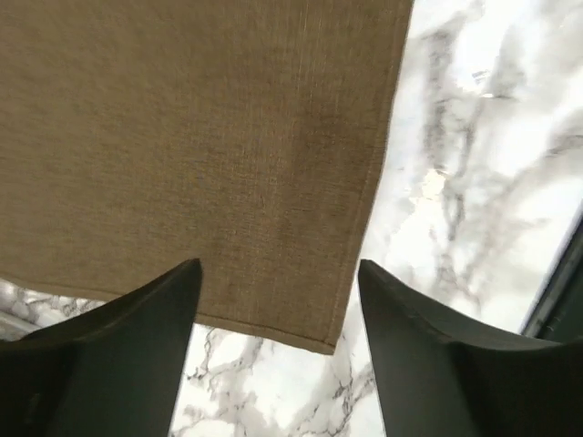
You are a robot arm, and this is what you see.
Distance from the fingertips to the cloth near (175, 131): 13.1 centimetres.
